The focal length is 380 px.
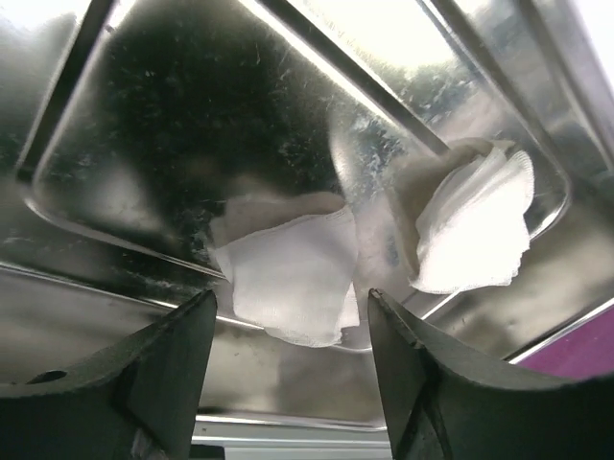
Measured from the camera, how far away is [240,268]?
5.44 inches

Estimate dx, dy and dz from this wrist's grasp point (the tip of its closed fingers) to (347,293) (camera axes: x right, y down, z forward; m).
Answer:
(0.023, 0.002, 0.013)

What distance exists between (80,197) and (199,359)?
0.221 ft

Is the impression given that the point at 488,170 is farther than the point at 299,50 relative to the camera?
Yes

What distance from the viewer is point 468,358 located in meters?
0.081

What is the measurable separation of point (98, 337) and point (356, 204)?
0.119 metres

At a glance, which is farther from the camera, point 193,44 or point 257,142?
point 257,142

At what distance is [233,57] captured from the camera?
0.316 ft

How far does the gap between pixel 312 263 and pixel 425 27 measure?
8.5cm

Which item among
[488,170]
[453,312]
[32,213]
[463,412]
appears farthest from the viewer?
[453,312]

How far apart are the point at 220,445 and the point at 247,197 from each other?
0.765ft

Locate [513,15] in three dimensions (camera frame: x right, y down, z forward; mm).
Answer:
(58, -63, 107)

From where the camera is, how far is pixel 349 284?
0.157 metres

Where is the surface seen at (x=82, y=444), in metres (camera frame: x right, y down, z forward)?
(-0.041, 0.037, 0.065)

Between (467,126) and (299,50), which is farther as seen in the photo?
(467,126)

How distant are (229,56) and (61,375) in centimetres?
8.2

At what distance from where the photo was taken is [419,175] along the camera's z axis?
0.456 feet

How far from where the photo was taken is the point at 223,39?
0.304 feet

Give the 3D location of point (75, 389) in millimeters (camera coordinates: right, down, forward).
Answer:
(-41, 27, 63)

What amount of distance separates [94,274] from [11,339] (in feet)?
0.161

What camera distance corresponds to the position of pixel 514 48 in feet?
0.375

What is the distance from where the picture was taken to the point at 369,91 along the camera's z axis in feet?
0.366

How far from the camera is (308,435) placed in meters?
0.313

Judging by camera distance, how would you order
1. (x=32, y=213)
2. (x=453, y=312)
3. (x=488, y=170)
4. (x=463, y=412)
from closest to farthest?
(x=463, y=412), (x=32, y=213), (x=488, y=170), (x=453, y=312)

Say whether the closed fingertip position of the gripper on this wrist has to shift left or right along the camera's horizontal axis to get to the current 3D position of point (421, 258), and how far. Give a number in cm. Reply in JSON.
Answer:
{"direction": "right", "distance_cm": 5.1}

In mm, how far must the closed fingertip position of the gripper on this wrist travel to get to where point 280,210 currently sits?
36

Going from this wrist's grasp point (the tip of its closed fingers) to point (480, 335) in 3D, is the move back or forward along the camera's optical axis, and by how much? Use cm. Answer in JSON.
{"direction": "forward", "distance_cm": 4.3}
